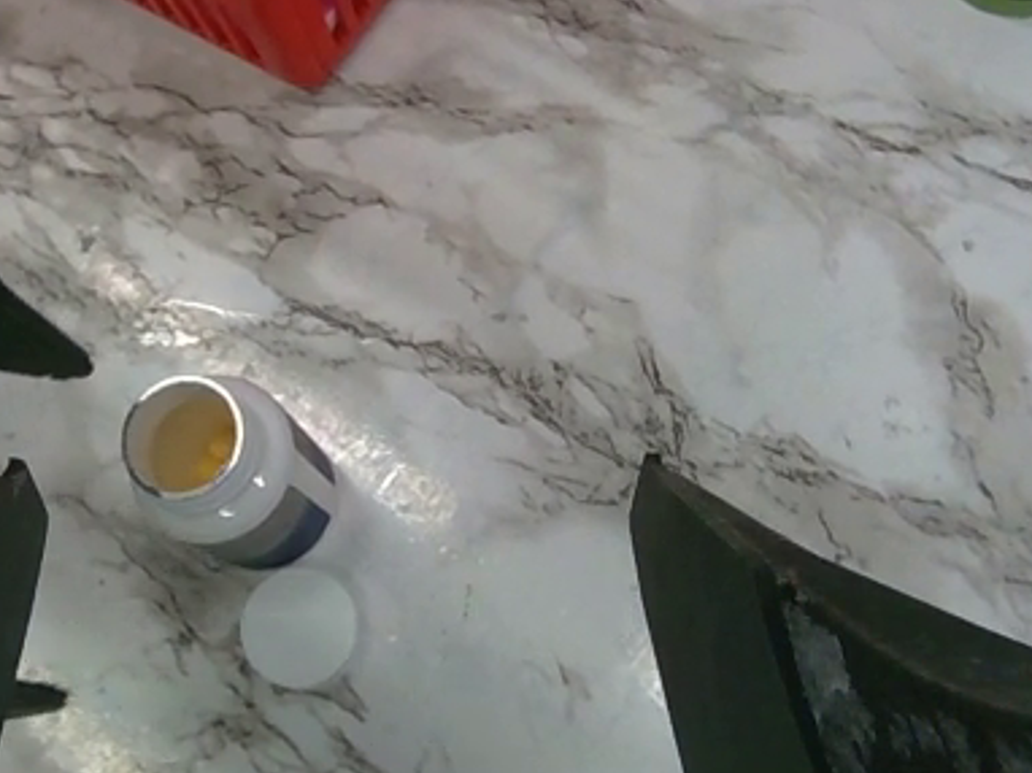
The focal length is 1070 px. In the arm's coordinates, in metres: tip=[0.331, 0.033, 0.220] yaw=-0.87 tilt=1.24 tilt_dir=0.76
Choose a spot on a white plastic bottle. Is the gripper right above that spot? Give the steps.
White plastic bottle: pixel (228, 477)
Where the gripper would land: (467, 648)
Error right in the picture ≈ -0.054 m
Error up in the picture ≈ 0.038 m
Picture right, in the arm's axes = (cos(yaw), sin(yaw)) = (cos(-0.87), sin(-0.87)) = (0.645, -0.764)
Picture up, in the arm's axes = (-sin(yaw), cos(yaw)) = (0.764, 0.645)
Move = error right × picture right + error up × picture up = -0.054 × (0.645, -0.764) + 0.038 × (0.764, 0.645) = (-0.006, 0.066) m
New position = tip + move = (0.331, 0.033) + (-0.006, 0.066) = (0.325, 0.099) m
Distance to move = √((-0.006)² + 0.066²) = 0.066 m
Lined up (within 0.02 m)? 0.066 ≥ 0.02, so no
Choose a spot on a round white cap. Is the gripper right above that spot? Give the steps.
Round white cap: pixel (301, 614)
Where the gripper would land: (467, 648)
Error right in the picture ≈ -0.055 m
Error up in the picture ≈ 0.012 m
Picture right, in the arm's axes = (cos(yaw), sin(yaw)) = (cos(-0.87), sin(-0.87)) = (0.645, -0.764)
Picture up, in the arm's axes = (-sin(yaw), cos(yaw)) = (0.764, 0.645)
Move = error right × picture right + error up × picture up = -0.055 × (0.645, -0.764) + 0.012 × (0.764, 0.645) = (-0.026, 0.050) m
New position = tip + move = (0.331, 0.033) + (-0.026, 0.050) = (0.305, 0.083) m
Distance to move = √((-0.026)² + 0.050²) = 0.056 m
Lined up (within 0.02 m)? 0.056 ≥ 0.02, so no
